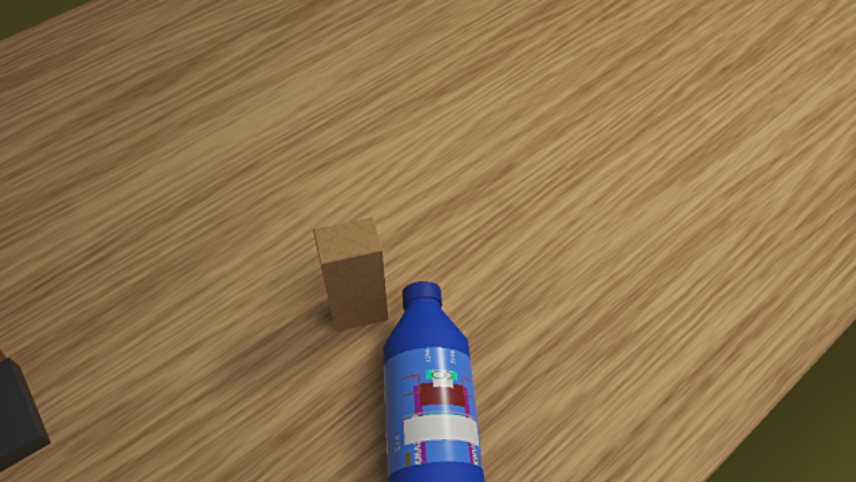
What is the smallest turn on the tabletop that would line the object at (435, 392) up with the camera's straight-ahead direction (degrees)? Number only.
5

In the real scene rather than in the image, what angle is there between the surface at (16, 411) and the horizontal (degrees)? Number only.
0

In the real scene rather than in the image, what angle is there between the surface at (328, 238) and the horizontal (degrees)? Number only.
0

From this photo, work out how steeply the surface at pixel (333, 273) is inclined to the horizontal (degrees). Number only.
90

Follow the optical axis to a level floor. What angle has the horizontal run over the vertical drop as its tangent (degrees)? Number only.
34

